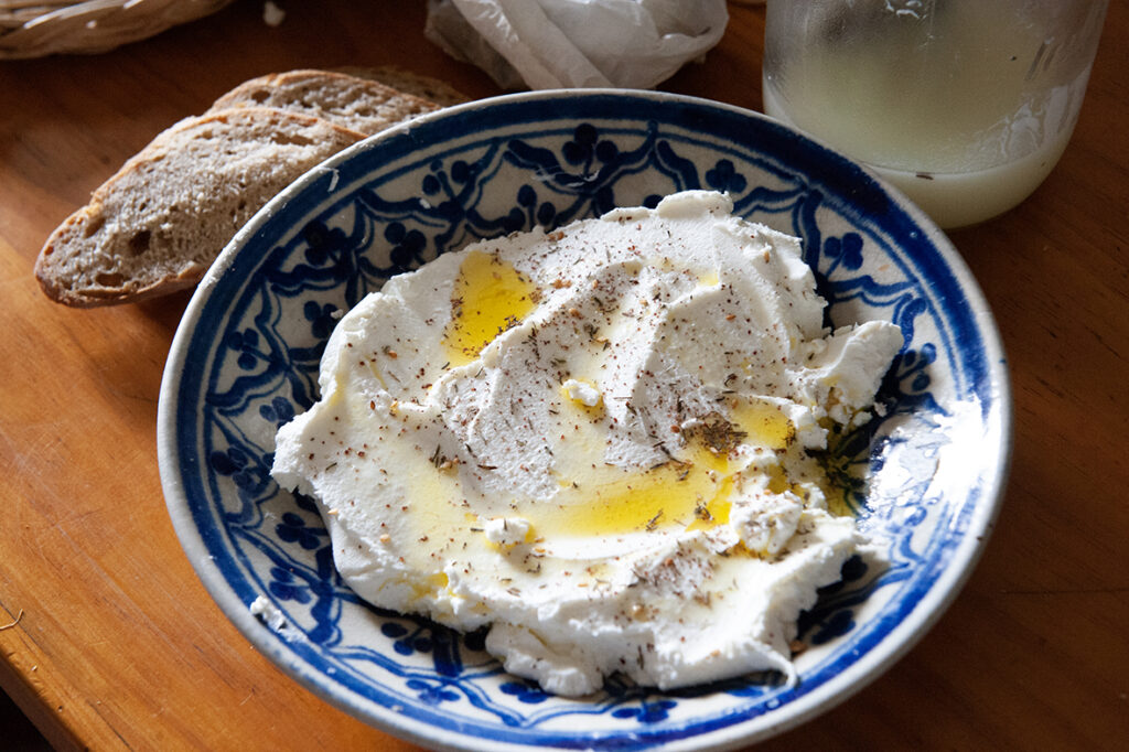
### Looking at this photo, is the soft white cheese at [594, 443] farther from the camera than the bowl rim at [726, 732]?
Yes.

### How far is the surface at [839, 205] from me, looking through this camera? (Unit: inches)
17.2in.

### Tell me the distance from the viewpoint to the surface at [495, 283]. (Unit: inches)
17.4in.

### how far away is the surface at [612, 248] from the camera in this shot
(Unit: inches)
17.2in.

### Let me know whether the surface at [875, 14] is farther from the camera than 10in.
Yes.

